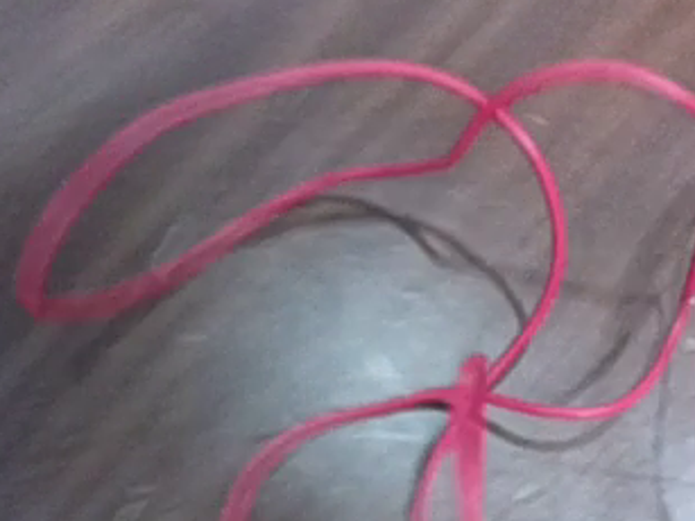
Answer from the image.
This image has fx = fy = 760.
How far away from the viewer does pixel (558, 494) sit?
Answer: 4.9 in
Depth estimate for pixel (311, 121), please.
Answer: 6.0 in
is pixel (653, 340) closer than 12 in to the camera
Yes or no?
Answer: yes
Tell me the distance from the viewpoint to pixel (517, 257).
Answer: 5.5 in
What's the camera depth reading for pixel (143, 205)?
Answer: 5.7 in
